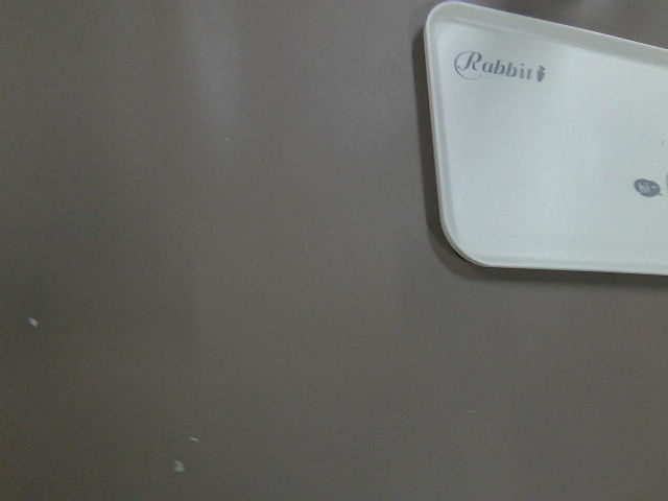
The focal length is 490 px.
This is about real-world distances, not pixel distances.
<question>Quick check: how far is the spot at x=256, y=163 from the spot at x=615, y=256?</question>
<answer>That's roughly 285 mm.</answer>
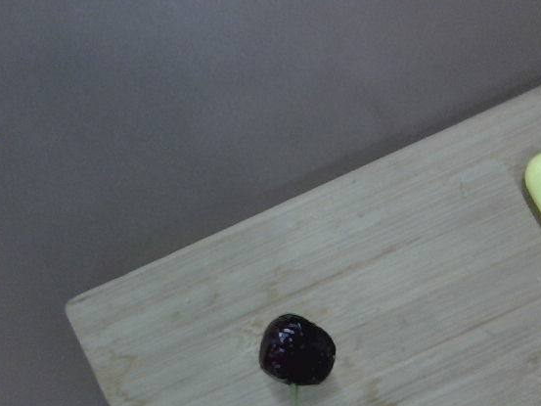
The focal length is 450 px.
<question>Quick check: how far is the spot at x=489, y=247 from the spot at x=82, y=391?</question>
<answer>That's roughly 205 mm.</answer>
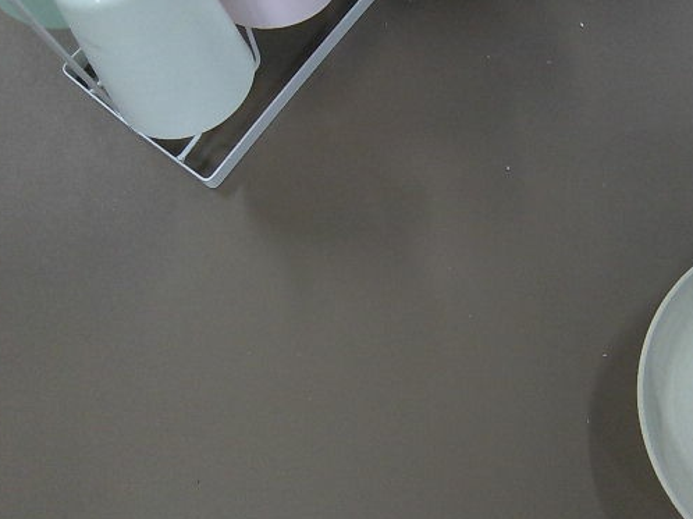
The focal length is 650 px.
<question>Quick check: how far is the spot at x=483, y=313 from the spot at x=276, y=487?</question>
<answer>That's roughly 158 mm.</answer>
